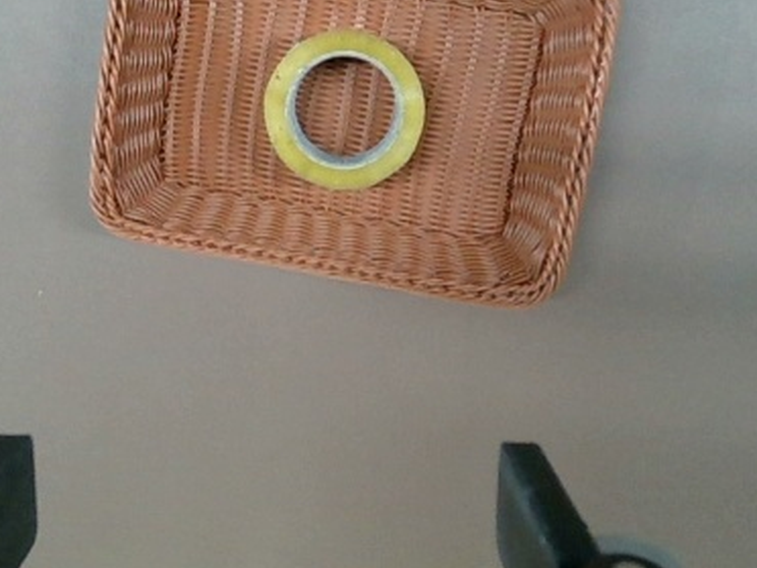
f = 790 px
**Question:** Tell me the sideways offset of the tape relative to the end effector.
1. 2.0 cm right
2. 2.0 cm left
**Answer:** 1. 2.0 cm right

**Question:** Give the depth of the tape relative to the camera.
1. 92.5 cm
2. 56.7 cm
**Answer:** 2. 56.7 cm

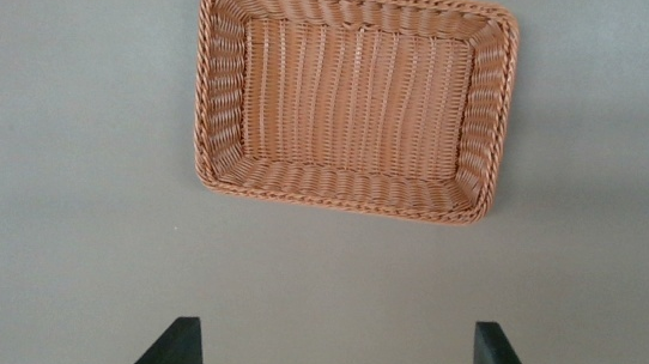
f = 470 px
**Question:** Give the depth of the brown basket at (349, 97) relative to the camera.
1. 56.6 cm
2. 85.6 cm
**Answer:** 1. 56.6 cm

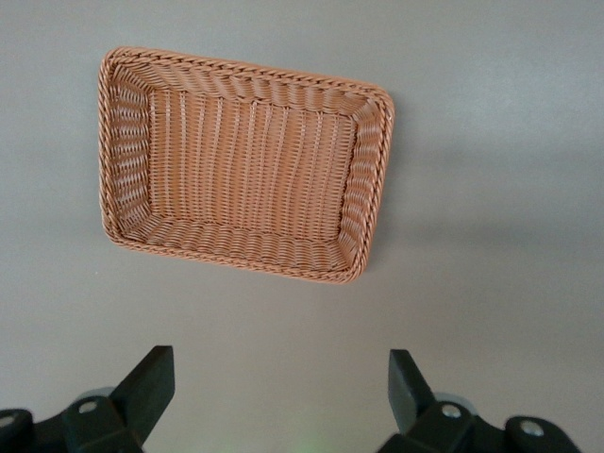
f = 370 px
**Question:** Give the depth of the brown basket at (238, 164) relative to the camera.
1. 82.6 cm
2. 17.7 cm
3. 49.4 cm
4. 29.6 cm
**Answer:** 3. 49.4 cm

